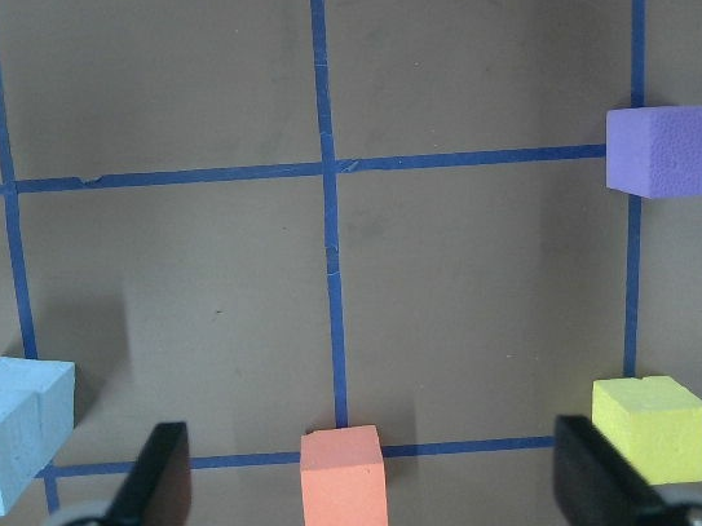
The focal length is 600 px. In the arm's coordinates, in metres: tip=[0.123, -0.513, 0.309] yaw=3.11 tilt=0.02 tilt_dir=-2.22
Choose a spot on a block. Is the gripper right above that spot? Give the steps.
Block: at (341, 460)
Spot straight below the gripper: (335, 251)
Gap right in the image ≈ 0.000 m
Gap up in the image ≈ -0.152 m
Image right, in the arm's axes = (cos(yaw), sin(yaw)) = (cos(3.11), sin(3.11)) = (-1.000, 0.032)
Image up, in the arm's axes = (-sin(yaw), cos(yaw)) = (-0.032, -1.000)
Move = gap right · image right + gap up · image up = 0.000 · (-1.000, 0.032) + (-0.152) · (-0.032, -1.000) = (0.005, 0.152) m
Target = tip + move = (0.123, -0.513) + (0.005, 0.152) = (0.128, -0.361) m
Length of the move = √(0.005² + 0.152²) = 0.152 m
Lined up (within 0.02 m)? 0.152 ≥ 0.02, so no
